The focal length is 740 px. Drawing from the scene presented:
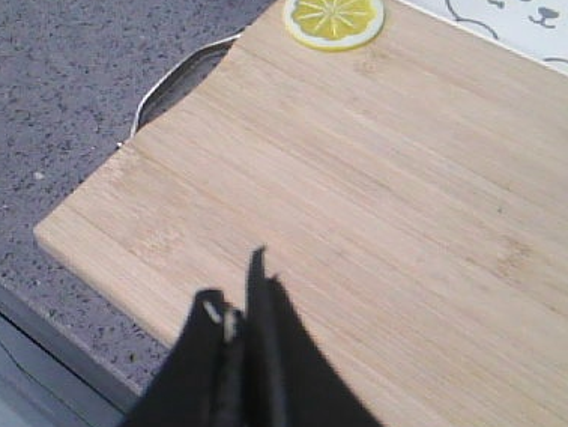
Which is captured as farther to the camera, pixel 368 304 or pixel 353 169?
pixel 353 169

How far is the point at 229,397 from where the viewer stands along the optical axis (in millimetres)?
87

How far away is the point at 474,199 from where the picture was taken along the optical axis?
36.0 centimetres

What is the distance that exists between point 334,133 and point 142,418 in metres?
0.310

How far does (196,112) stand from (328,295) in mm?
123

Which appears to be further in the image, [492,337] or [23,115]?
[23,115]

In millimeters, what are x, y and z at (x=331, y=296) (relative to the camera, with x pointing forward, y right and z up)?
(332, 20, -36)

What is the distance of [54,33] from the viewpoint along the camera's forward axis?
44.0 centimetres

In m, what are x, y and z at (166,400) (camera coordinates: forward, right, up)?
(0.083, -0.013, -0.020)

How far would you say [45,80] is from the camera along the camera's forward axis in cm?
41.9

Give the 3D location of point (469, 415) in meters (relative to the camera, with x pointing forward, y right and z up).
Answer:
(0.306, 0.072, -0.078)

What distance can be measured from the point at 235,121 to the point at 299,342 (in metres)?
0.296

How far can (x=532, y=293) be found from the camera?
0.334 meters

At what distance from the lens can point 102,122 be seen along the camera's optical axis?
1.323 ft

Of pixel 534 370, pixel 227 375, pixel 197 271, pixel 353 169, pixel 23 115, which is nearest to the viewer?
pixel 227 375

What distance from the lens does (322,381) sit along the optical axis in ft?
0.285

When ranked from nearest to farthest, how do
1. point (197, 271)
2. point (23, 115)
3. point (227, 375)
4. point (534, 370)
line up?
1. point (227, 375)
2. point (534, 370)
3. point (197, 271)
4. point (23, 115)

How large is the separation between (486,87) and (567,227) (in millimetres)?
88

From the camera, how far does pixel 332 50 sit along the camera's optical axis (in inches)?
16.09

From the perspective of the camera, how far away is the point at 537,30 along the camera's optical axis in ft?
1.438

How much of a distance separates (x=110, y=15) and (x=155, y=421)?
1.340 feet

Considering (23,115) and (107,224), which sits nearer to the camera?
(107,224)

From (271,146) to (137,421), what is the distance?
0.302 metres
